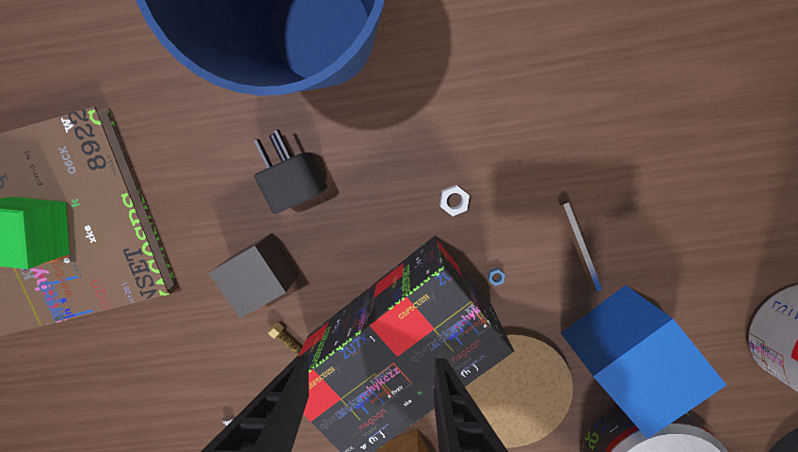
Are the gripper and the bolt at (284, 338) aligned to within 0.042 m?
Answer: No.
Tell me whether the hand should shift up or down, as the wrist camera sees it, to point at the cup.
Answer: Up.
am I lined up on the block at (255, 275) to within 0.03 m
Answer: No.
